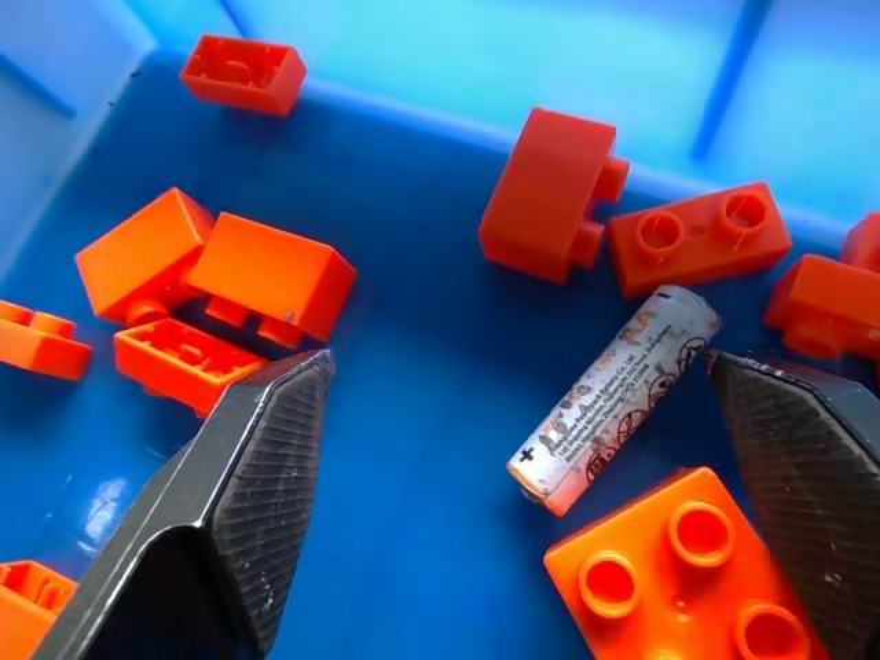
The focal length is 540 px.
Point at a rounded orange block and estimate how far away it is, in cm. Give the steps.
Position in the image: (539, 230)
Endpoints: (526, 272), (586, 119)
Apparent span = √((586 − 526)² + (272 − 119)²) = 164 px
Real span ≈ 3.7 cm
Depth = focal length × real span ÷ apparent span = 540 × 3.7 ÷ 164 = 12.2 cm
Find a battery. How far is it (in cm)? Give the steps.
Position in the image: (582, 433)
Endpoints: (528, 497), (698, 296)
Apparent span = √((698 − 528)² + (497 − 296)²) = 263 px
Real span ≈ 5.4 cm
Depth = focal length × real span ÷ apparent span = 540 × 5.4 ÷ 263 = 11.1 cm
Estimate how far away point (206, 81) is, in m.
0.160
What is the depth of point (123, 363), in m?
0.134
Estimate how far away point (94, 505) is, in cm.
14.4
